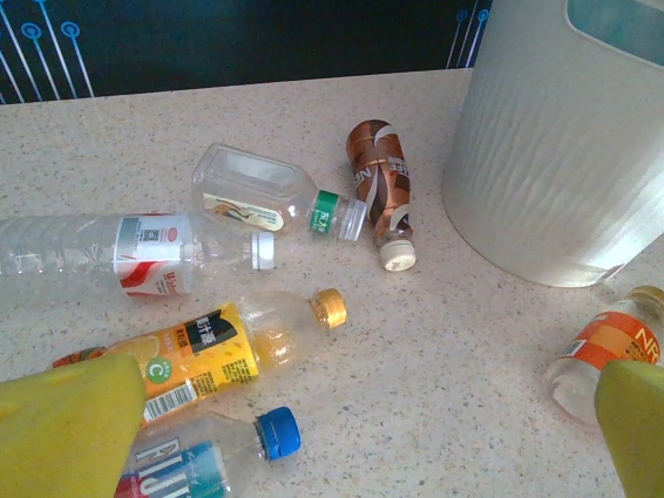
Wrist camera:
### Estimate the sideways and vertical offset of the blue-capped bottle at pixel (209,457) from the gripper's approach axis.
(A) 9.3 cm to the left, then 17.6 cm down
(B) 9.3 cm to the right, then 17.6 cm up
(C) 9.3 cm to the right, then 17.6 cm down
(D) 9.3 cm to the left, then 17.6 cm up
(A) 9.3 cm to the left, then 17.6 cm down

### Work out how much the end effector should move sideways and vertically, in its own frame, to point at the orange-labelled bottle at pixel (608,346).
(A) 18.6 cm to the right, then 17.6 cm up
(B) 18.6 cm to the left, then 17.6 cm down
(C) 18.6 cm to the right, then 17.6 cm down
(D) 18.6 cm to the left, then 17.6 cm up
(C) 18.6 cm to the right, then 17.6 cm down

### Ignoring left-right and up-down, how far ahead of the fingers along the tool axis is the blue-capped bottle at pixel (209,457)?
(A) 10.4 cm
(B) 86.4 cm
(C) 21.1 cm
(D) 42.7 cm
(A) 10.4 cm

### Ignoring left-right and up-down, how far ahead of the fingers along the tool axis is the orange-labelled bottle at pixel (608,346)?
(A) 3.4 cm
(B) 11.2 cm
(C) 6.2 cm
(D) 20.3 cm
(D) 20.3 cm

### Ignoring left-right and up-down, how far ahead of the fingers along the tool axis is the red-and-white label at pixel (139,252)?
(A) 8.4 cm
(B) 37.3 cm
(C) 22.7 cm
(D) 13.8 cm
(C) 22.7 cm

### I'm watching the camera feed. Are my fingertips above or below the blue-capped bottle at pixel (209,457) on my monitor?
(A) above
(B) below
(A) above

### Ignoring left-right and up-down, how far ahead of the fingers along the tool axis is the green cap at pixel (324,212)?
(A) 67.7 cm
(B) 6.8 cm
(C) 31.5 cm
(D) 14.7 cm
(C) 31.5 cm

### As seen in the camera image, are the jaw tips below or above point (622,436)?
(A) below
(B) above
(B) above

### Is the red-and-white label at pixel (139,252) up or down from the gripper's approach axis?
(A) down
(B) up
(A) down

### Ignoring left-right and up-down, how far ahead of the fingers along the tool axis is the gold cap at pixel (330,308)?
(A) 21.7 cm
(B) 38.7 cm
(A) 21.7 cm

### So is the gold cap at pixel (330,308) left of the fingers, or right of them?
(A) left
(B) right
(A) left

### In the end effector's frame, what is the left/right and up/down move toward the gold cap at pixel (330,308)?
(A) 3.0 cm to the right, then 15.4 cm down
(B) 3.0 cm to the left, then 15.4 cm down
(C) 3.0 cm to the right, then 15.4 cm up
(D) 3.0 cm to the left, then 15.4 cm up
(B) 3.0 cm to the left, then 15.4 cm down

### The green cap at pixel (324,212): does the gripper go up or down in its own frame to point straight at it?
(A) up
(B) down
(B) down

